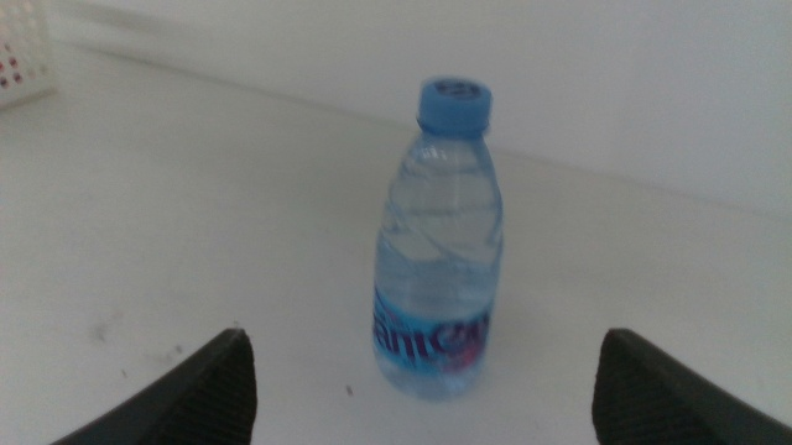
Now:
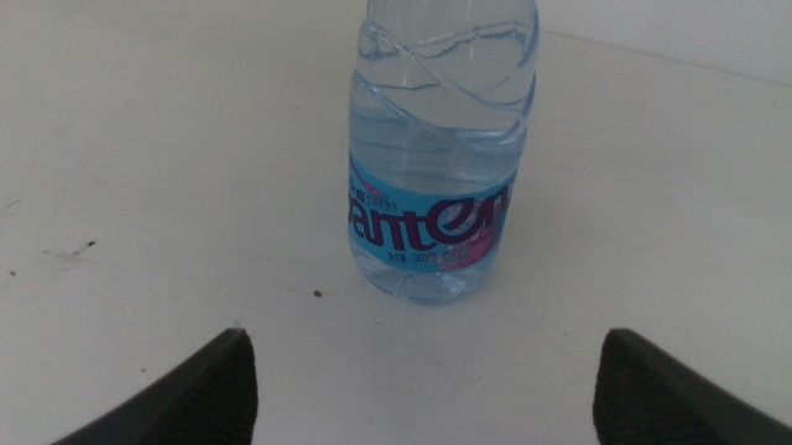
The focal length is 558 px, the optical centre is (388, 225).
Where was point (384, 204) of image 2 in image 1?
[399, 324]
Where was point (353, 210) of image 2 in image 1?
[377, 327]
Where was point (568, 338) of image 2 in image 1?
[540, 427]
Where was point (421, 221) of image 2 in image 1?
[426, 337]
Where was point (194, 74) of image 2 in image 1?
[247, 204]
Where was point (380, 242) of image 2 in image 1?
[397, 352]
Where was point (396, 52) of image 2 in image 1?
[409, 228]
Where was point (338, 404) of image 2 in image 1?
out of view
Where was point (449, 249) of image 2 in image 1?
[447, 357]
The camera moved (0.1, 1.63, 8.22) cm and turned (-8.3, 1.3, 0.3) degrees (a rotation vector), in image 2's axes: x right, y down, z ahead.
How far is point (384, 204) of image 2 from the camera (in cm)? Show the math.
In image 1: (399, 324)
Lens distortion: small
Without the rotation = (399, 324) rotated by (8.3, -1.3, -0.3) degrees = (387, 242)
Disparity in y = 242 − 204 = 38 px
Pixels from centre = 242 − 225 = 17 px
Depth = (focal length × move down − pixels from centre × move ahead) / disparity = (558 × 1.63 − 17 × 8.22) / 38 = (909.54 − 139.74) / 38 = 769.8 / 38 = 20.3 cm
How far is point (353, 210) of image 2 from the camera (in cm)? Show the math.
In image 1: (377, 327)
Lens distortion: small
Without the rotation = (377, 327) rotated by (8.3, -1.3, -0.3) degrees = (365, 245)
Disparity in y = 245 − 210 = 35 px
Pixels from centre = 245 − 225 = 20 px
Depth = (focal length × move down − pixels from centre × move ahead) / disparity = (558 × 1.63 − 20 × 8.22) / 35 = (909.54 − 164.4) / 35 = 745.14 / 35 = 21.3 cm
